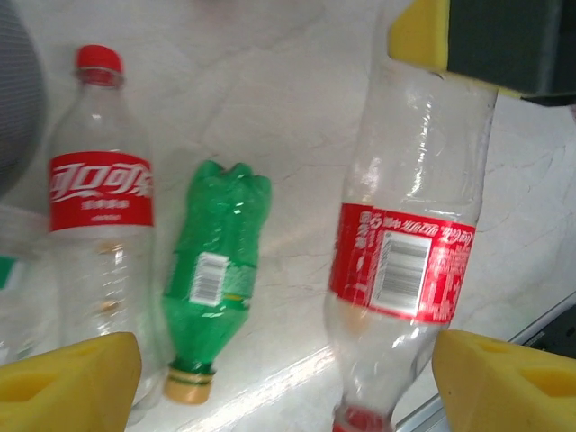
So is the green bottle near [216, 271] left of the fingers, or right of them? Left.
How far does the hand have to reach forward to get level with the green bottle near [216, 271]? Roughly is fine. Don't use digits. Twelve centimetres.
